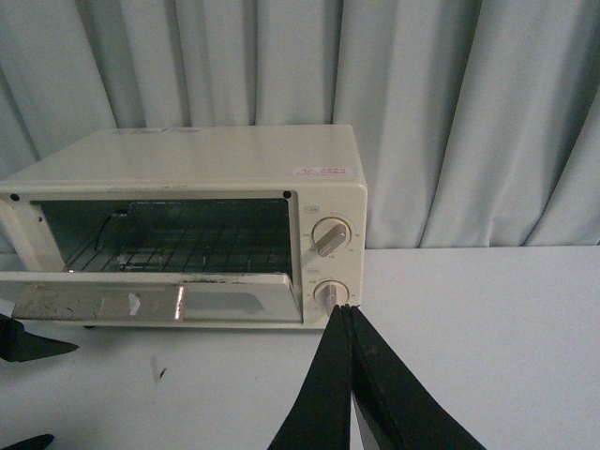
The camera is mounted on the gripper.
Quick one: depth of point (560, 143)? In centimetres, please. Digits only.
48.0
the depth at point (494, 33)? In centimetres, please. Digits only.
39.7
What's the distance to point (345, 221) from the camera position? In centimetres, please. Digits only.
32.5
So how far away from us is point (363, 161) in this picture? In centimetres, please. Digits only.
49.2
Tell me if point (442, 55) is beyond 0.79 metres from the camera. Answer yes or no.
No
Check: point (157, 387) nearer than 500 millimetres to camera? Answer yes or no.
Yes
